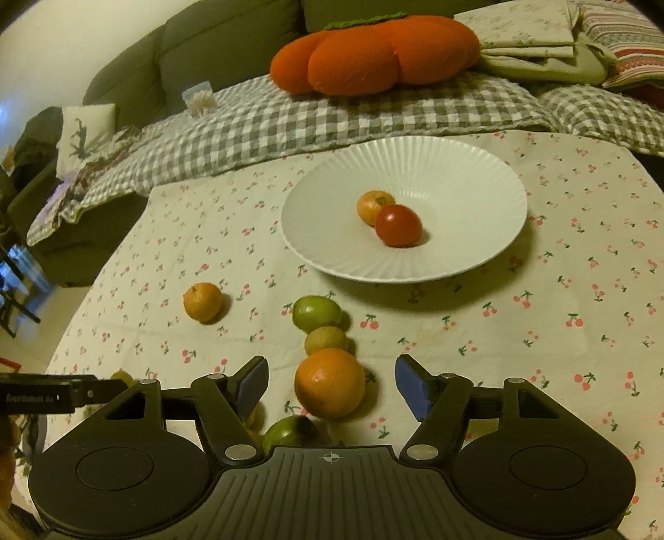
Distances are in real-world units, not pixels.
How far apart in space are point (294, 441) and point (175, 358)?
0.15 meters

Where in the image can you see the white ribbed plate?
(456, 175)

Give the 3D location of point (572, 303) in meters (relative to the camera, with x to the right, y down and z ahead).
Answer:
(0.177, 0.012, 0.179)

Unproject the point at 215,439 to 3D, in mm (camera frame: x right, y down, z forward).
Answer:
(-27, 35, 61)

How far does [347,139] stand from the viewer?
390 millimetres

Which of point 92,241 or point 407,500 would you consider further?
point 92,241

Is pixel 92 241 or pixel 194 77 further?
pixel 194 77

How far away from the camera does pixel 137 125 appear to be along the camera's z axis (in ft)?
3.02

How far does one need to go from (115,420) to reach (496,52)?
0.69 metres

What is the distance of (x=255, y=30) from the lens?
69.1 centimetres

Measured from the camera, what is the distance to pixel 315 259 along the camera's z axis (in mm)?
219

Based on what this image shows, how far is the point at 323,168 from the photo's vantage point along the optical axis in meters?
0.31

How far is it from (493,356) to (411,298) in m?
0.07

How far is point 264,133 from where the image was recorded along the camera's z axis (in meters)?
0.42

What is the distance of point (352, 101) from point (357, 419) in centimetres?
42.0

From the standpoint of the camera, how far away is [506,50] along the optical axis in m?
0.38

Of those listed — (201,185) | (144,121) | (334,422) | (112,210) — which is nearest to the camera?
(334,422)

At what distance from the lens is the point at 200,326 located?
0.861 ft
